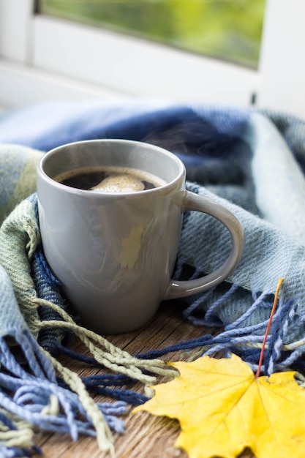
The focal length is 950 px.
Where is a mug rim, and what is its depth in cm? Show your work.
Position in the image: (110, 194)
Edges: (36, 167), (184, 169)
Apparent size = √((184 - 36)² + (169 - 167)²) = 148 px
Actual size ≈ 8.1 cm
Depth = focal length × actual size / apparent size = 950 × 8.1 / 148 = 52.0 cm
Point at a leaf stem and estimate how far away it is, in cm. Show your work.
Position in the image: (268, 327)
Edges: (256, 377), (281, 278)
Apparent size = √((281 - 256)² + (377 - 278)²) = 102 px
Actual size ≈ 5.8 cm
Depth = focal length × actual size / apparent size = 950 × 5.8 / 102 = 54.0 cm
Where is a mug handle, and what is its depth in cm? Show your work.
Position in the image: (230, 262)
Edges: (196, 293), (221, 205)
Apparent size = √((221 - 196)² + (293 - 205)²) = 91 px
Actual size ≈ 5.2 cm
Depth = focal length × actual size / apparent size = 950 × 5.2 / 91 = 54.3 cm
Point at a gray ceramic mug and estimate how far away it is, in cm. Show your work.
Position in the image: (121, 233)
Edges: (65, 145), (163, 299)
Apparent size = √((163 - 65)² + (299 - 145)²) = 183 px
Actual size ≈ 10.2 cm
Depth = focal length × actual size / apparent size = 950 × 10.2 / 183 = 53.0 cm
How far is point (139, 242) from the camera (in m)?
0.52
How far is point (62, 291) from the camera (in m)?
0.55
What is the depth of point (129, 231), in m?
0.52
